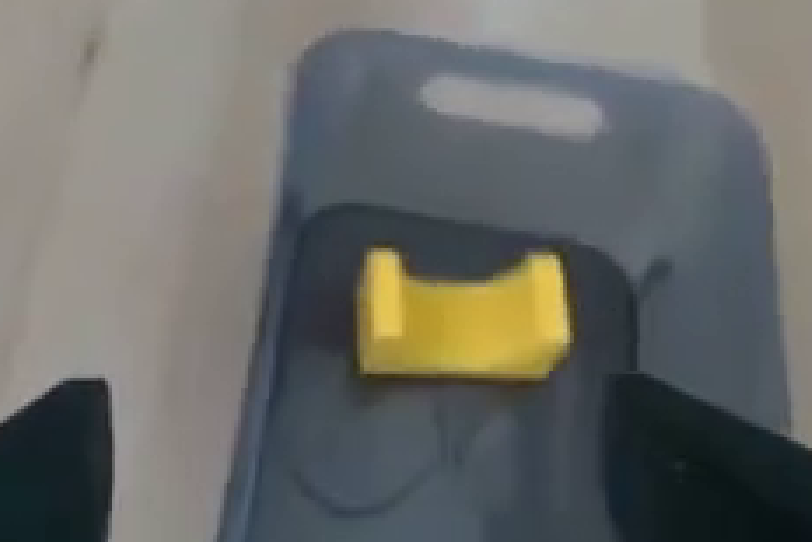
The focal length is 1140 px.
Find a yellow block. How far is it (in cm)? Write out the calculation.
Pixel: (484, 330)
Edge pixels: (358, 312), (568, 317)
Size in pixels = √((568 − 358)² + (317 − 312)²) = 210 px
Actual size ≈ 6.6 cm
Distance from the camera = focal length × actual size ÷ size in pixels = 1140 × 6.6 ÷ 210 = 35.8 cm
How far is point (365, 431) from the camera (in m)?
0.363
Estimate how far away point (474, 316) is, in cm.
36.6
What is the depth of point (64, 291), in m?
0.380
